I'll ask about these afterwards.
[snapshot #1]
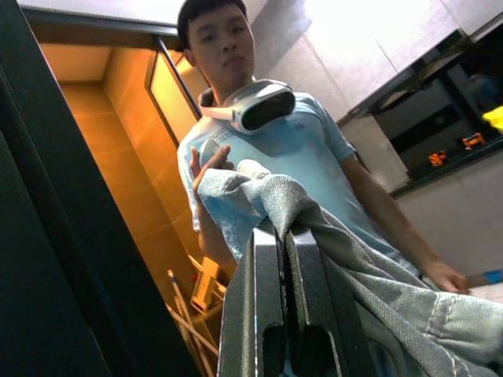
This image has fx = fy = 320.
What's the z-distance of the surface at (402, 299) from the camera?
10.7 centimetres
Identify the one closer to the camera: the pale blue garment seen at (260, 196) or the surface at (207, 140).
The pale blue garment seen at (260, 196)
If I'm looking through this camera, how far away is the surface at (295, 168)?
71.3 centimetres
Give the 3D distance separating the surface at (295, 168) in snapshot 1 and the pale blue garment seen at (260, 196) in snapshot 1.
61.2 centimetres
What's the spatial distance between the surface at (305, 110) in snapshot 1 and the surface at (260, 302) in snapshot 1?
75.2 centimetres
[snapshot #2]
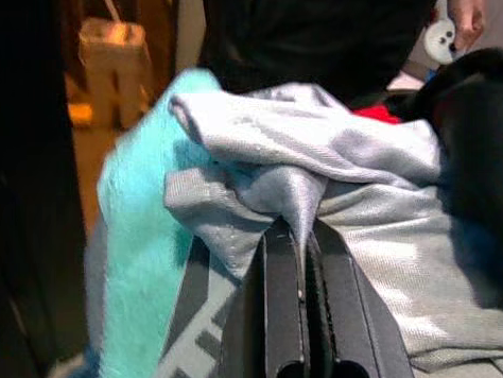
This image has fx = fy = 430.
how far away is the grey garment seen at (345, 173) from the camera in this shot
12.1 centimetres
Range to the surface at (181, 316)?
12.5 centimetres
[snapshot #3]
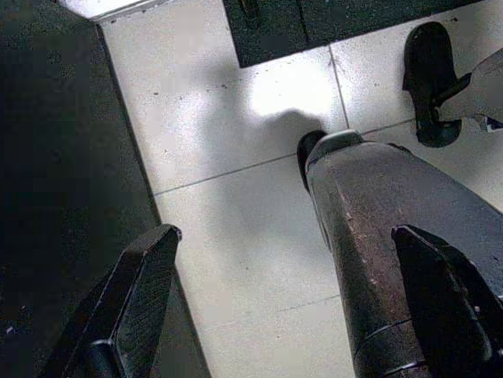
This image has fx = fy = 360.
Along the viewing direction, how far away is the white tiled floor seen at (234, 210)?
64.9 centimetres
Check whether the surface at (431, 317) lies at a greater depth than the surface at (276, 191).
No
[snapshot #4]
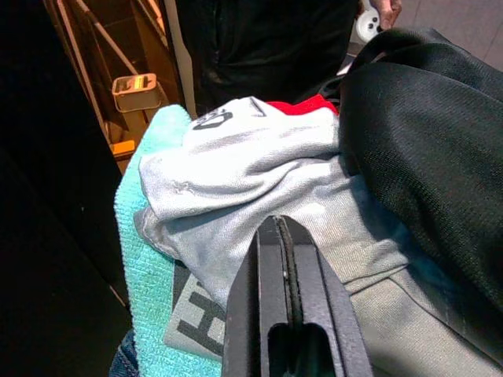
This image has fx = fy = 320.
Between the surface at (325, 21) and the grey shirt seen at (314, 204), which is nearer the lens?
The grey shirt seen at (314, 204)
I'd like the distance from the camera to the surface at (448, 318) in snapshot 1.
10.4 centimetres
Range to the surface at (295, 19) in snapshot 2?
52.3 centimetres
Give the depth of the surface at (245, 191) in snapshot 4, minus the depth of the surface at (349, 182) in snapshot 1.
-72.7 centimetres
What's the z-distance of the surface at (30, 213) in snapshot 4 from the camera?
48.5 centimetres
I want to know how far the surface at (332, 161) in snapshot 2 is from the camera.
11.9 centimetres
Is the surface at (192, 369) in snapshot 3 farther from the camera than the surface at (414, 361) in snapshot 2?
Yes
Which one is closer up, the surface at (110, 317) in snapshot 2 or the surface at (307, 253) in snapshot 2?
The surface at (307, 253) in snapshot 2
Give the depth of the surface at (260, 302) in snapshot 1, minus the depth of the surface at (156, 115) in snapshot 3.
-54.8 centimetres
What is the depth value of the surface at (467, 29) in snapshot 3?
55.3 centimetres
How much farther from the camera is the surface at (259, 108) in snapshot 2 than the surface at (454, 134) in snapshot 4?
2.6 centimetres
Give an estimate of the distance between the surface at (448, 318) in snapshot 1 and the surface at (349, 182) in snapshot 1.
78.1 centimetres
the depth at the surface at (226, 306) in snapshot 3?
69.6 centimetres
